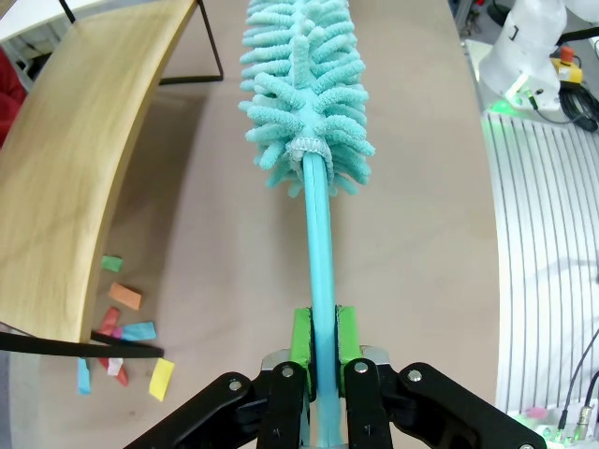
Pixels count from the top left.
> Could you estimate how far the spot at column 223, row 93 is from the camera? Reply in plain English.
Looking through the camera, the spot at column 223, row 93 is about 47.2 centimeters away.
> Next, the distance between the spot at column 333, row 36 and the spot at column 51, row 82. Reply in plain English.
Between the spot at column 333, row 36 and the spot at column 51, row 82, the distance is 35.3 centimeters.
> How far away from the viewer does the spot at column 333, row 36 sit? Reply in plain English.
The camera sees the spot at column 333, row 36 at a depth of 15.7 centimeters.
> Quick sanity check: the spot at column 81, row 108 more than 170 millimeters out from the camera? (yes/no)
yes
